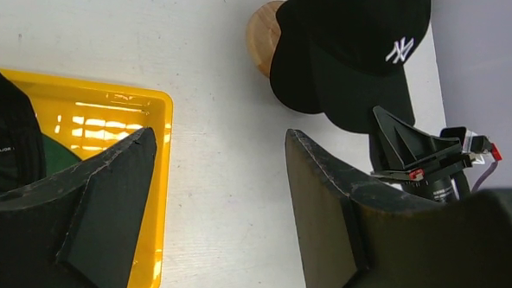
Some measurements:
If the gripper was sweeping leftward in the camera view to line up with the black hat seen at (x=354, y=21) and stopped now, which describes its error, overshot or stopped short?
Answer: overshot
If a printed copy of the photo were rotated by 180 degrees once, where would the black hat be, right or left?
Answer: left
